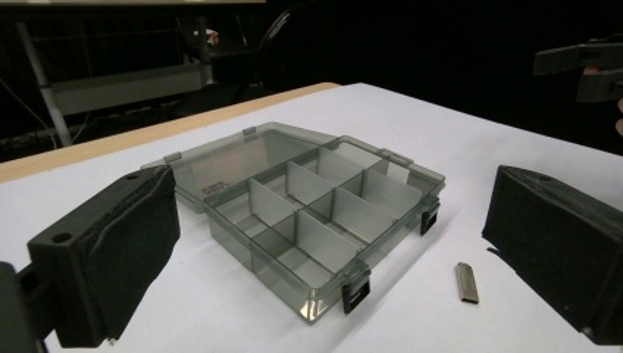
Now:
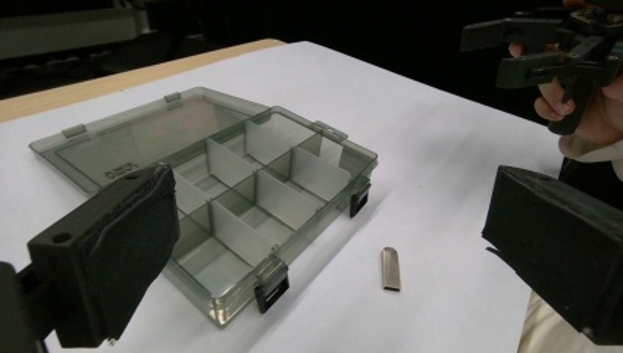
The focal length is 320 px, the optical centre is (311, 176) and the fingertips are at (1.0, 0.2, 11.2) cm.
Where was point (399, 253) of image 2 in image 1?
[474, 268]
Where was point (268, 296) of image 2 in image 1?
[352, 297]
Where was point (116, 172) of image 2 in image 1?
[211, 189]
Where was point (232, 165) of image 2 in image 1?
[311, 184]
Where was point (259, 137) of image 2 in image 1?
[331, 162]
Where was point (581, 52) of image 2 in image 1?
out of view
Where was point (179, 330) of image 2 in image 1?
[271, 324]
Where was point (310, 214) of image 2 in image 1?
[387, 225]
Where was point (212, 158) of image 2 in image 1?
[291, 179]
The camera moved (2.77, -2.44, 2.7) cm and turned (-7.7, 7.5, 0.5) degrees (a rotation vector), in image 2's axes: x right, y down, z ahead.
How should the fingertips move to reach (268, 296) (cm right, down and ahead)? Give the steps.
Match in image 1: (352, 297)
Lens distortion: small
With the camera's turn undone = (352, 297) rotated by (7.7, -7.5, -0.5) degrees = (310, 249)
Parallax in y = 249 - 296 = -47 px
Pixels from centre = 249 - 176 = 73 px
Depth = (focal length * move down - pixels from centre * move ahead) / parallax = (320 * (-2.44) - 73 * 2.7) / (-47) = (-780.8 - 197.1) / (-47) = -977.9 / (-47) = 20.8 cm
Right of the camera = (x - centre x) * depth / focal length = (268 - 311) * 20.8 / 320 = -2.8 cm
Down from the camera = (y - centre y) * depth / focal length = (296 - 176) * 20.8 / 320 = 7.8 cm
From the fingertips = (right, down, depth) - fingertips = (-2.8, 7.8, 20.8) - (1.0, 0.2, 11.2) = (-3.8, 7.6, 9.6) cm
Between the fingers? no
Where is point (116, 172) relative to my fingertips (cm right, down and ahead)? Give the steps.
Match in image 1: (211, 189)
Lens distortion: small
With the camera's turn undone = (211, 189) rotated by (7.7, -7.5, -0.5) degrees = (162, 147)
Parallax in x = 162 - 116 = 46 px
Pixels from centre = 162 - 311 = -149 px
Depth = (focal length * move right - pixels from centre * move ahead) / parallax = (320 * 2.77 - (-149) * 2.7) / 46 = (886.4 - (-402.3)) / 46 = 1288.7 / 46 = 28.0 cm
Right of the camera = (x - centre x) * depth / focal length = (116 - 311) * 28.0 / 320 = -17.1 cm
Down from the camera = (y - centre y) * depth / focal length = (172 - 176) * 28.0 / 320 = -0.3 cm
From the fingertips = (right, down, depth) - fingertips = (-17.1, -0.3, 28.0) - (1.0, 0.2, 11.2) = (-18.1, -0.5, 16.8) cm
Between the fingers? no
